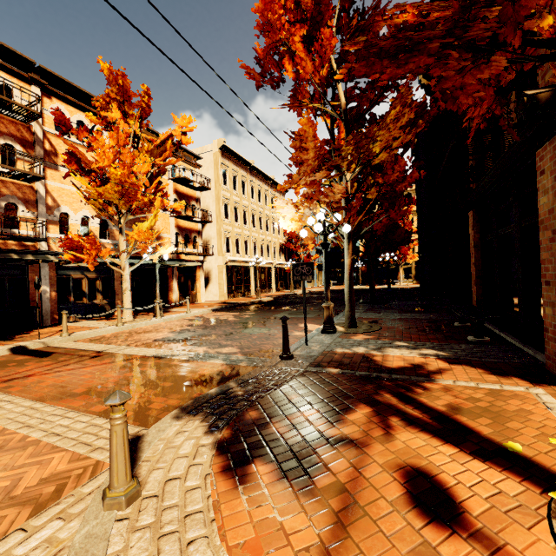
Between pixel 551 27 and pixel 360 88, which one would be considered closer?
pixel 551 27

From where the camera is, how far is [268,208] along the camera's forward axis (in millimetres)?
32938

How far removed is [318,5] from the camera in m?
7.07

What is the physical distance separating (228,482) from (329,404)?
1.64 m

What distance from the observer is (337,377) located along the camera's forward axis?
457 centimetres

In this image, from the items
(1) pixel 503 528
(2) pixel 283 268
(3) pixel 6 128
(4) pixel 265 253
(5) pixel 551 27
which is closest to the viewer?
(1) pixel 503 528

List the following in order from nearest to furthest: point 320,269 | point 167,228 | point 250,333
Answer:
point 250,333 → point 167,228 → point 320,269

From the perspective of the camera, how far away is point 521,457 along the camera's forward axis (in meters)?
2.45

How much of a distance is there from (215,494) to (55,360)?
6737mm

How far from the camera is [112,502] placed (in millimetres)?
2164

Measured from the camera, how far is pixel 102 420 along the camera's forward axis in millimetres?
3695

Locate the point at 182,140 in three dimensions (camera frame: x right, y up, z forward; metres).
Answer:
(-4.90, 7.03, 14.20)

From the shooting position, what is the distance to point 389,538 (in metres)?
1.84

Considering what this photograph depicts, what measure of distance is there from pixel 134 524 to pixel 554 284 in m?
5.83

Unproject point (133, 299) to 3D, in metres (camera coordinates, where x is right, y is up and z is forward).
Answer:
(-8.93, -1.31, 17.16)

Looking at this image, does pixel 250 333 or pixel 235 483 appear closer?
pixel 235 483

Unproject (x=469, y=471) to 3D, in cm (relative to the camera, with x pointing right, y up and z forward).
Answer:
(158, -160, 230)

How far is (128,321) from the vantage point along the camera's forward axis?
40.3 ft

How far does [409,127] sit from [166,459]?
777 cm

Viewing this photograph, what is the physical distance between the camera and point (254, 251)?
29.5m

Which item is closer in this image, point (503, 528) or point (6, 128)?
point (503, 528)

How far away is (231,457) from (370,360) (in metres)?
3.48

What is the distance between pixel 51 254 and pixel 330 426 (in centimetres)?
1525
